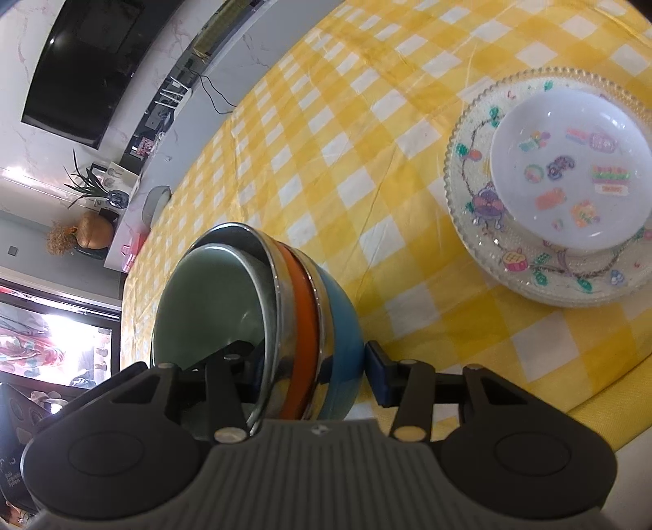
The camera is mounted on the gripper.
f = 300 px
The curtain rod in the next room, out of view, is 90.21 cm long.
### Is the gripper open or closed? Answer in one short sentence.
The gripper is open.

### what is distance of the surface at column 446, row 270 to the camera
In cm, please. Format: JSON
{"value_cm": 16.3}

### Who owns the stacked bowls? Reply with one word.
Unknown

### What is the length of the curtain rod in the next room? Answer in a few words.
90.21 cm

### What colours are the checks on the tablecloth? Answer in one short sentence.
The tablecloth has yellow and white checks.

